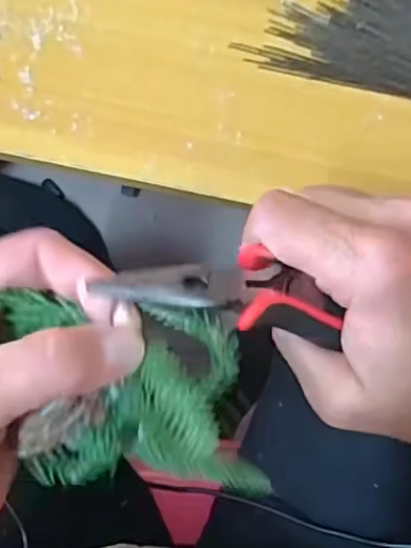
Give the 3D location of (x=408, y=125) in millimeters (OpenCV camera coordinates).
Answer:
(104, -73, 341)

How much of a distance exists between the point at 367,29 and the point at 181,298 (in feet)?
0.704

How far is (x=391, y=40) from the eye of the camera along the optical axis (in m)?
0.342

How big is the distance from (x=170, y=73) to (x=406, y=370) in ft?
0.693

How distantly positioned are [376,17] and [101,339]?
24.3 centimetres

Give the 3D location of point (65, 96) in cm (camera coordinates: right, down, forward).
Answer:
(-7.2, -8.8, 34.3)

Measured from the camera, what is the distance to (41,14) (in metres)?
0.348

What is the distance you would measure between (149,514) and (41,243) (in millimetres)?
337

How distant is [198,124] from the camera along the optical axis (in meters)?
0.341

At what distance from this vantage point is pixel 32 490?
0.423 m

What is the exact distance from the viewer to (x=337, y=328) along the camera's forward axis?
0.213m

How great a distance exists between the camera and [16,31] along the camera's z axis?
347 mm

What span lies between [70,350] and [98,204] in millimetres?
673

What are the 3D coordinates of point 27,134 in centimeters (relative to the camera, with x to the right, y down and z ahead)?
(-9.0, -6.8, 33.8)

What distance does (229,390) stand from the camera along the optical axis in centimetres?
20.6

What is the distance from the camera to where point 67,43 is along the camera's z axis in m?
0.346

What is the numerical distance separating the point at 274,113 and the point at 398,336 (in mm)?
175

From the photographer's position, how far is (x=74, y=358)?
0.183 meters
